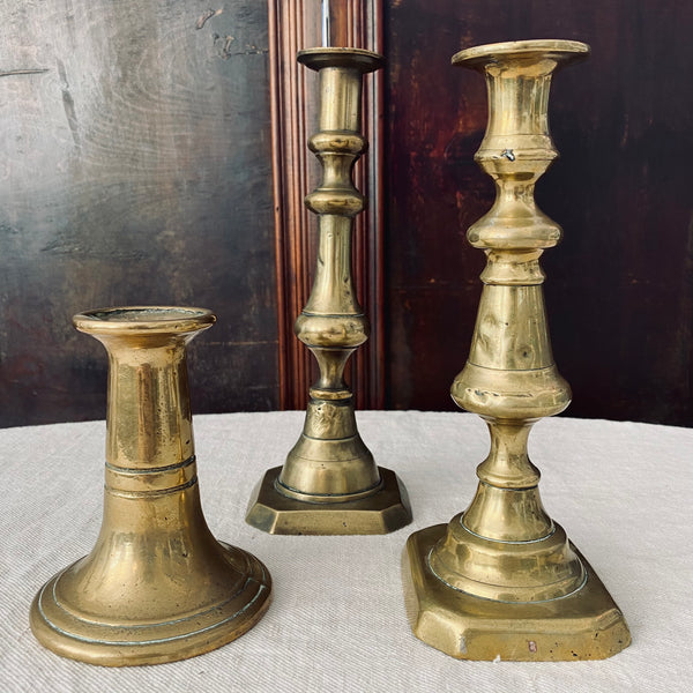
What's the camera depth reading for the round flared base seen at (159, 632)?
43.3 centimetres
If I'm looking through this camera, how far away is pixel (66, 475)?
62.6 centimetres
How far off is the brass candlestick seen at (514, 387) from whoever took this picture?
44.4 centimetres
If I'm looking through this camera, how far away is pixel (503, 79)?
43.4 centimetres
What's the depth to pixel (172, 388)?
44.8 centimetres
